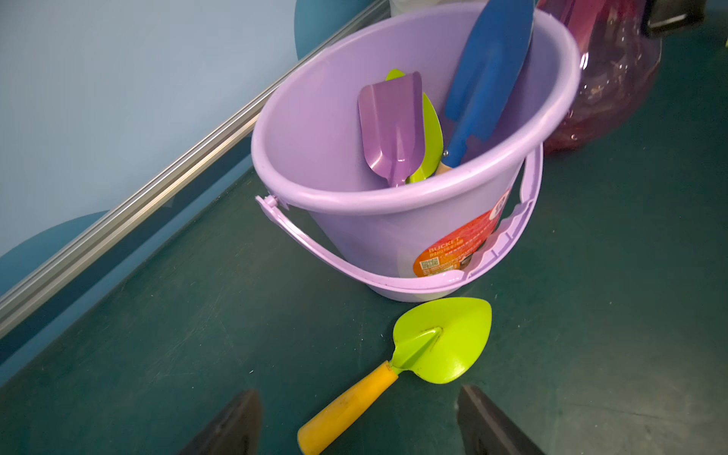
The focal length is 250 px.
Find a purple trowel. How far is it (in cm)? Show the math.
Location: (390, 100)
Opposite edges: (362, 134), (424, 127)
Span in pixels = sqrt((424 - 362)^2 + (134 - 127)^2) = 62 px
Real span ≈ 6.2 cm
Distance from the camera = focal length * real span / span in pixels = 250 * 6.2 / 62 = 25.0 cm
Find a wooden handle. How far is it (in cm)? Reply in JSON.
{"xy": [334, 419], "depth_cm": 21.3}
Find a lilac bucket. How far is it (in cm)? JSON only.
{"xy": [382, 225], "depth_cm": 13.7}
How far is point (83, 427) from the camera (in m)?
0.301
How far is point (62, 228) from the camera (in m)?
0.376
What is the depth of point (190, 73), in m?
0.391
